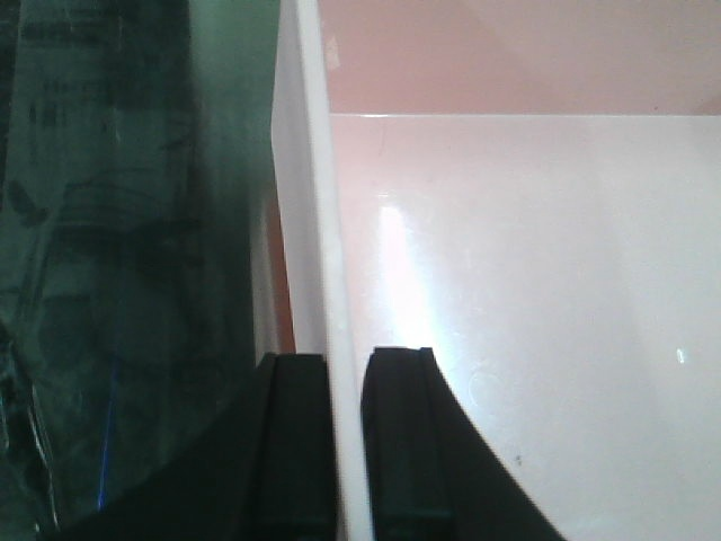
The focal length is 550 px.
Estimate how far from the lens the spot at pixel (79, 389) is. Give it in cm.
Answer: 20.3
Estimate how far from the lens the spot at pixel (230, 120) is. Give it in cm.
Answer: 25.5
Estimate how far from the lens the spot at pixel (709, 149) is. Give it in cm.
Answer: 24.2
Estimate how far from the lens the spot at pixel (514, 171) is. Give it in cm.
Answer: 22.4
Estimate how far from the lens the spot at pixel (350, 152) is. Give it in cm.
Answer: 22.0
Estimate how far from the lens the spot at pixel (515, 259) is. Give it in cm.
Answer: 21.3
